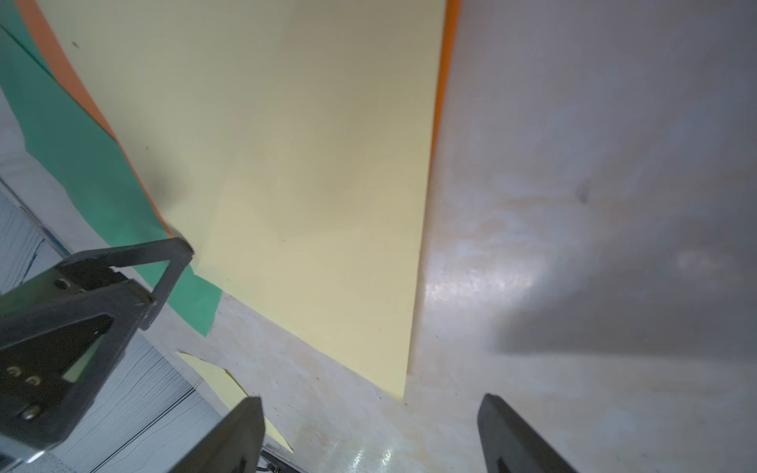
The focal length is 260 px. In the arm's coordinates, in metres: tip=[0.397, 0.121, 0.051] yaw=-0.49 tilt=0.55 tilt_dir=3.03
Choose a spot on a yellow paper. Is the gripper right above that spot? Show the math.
Yellow paper: pixel (266, 105)
Spot straight below the gripper: (413, 326)
Error right in the image ≈ -0.063 m
Error up in the image ≈ 0.078 m
Image right, in the arm's axes = (cos(yaw), sin(yaw)) = (cos(-0.49), sin(-0.49)) = (0.882, -0.471)
Image up, in the arm's axes = (-sin(yaw), cos(yaw)) = (0.471, 0.882)
Move = error right · image right + error up · image up = -0.063 · (0.882, -0.471) + 0.078 · (0.471, 0.882) = (-0.019, 0.098) m
Goal = tip + move = (0.397, 0.121) + (-0.019, 0.098) = (0.378, 0.219) m
Length of the move = √((-0.019)² + 0.098²) = 0.100 m
Lined up (within 0.02 m)? 0.100 ≥ 0.02, so no
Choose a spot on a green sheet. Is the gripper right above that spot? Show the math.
Green sheet: pixel (77, 151)
Spot straight below the gripper: (413, 326)
Error right in the image ≈ -0.288 m
Error up in the image ≈ 0.024 m
Image right, in the arm's axes = (cos(yaw), sin(yaw)) = (cos(-0.49), sin(-0.49)) = (0.882, -0.471)
Image up, in the arm's axes = (-sin(yaw), cos(yaw)) = (0.471, 0.882)
Move = error right · image right + error up · image up = -0.288 · (0.882, -0.471) + 0.024 · (0.471, 0.882) = (-0.243, 0.157) m
Goal = tip + move = (0.397, 0.121) + (-0.243, 0.157) = (0.154, 0.278) m
Length of the move = √((-0.243)² + 0.157²) = 0.289 m
Lined up (within 0.02 m)? 0.289 ≥ 0.02, so no
